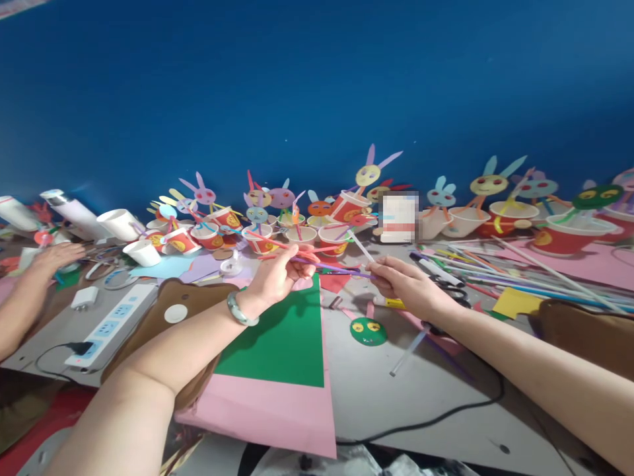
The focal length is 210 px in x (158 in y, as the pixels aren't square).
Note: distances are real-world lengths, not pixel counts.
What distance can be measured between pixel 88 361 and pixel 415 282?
52.2cm

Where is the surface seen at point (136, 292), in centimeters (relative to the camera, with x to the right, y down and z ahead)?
(-38.6, 15.7, 38.2)

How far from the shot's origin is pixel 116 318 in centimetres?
32.8

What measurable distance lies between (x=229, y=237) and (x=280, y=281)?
34.2 cm

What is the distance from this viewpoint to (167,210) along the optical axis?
469mm

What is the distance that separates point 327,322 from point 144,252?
1.567 ft

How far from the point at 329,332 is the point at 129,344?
1.091 ft

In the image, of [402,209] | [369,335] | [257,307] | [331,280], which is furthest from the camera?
[402,209]

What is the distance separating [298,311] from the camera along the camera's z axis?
1.263 ft

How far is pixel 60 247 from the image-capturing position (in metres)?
0.426

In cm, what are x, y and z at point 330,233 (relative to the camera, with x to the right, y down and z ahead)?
(2.8, -1.4, 49.5)

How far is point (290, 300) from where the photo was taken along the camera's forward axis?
40.3 cm

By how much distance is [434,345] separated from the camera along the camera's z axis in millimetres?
351

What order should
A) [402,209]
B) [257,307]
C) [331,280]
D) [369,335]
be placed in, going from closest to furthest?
1. [257,307]
2. [369,335]
3. [331,280]
4. [402,209]

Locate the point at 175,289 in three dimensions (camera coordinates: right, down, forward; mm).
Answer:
(-265, 131, 353)

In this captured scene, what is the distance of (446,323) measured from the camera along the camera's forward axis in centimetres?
28.5

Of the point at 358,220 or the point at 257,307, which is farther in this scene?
the point at 358,220

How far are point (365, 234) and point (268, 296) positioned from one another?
367 mm

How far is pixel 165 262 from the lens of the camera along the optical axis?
49.5cm

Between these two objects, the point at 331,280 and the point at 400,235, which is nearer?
the point at 331,280

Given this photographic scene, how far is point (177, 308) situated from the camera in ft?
1.046

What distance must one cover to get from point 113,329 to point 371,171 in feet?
2.082
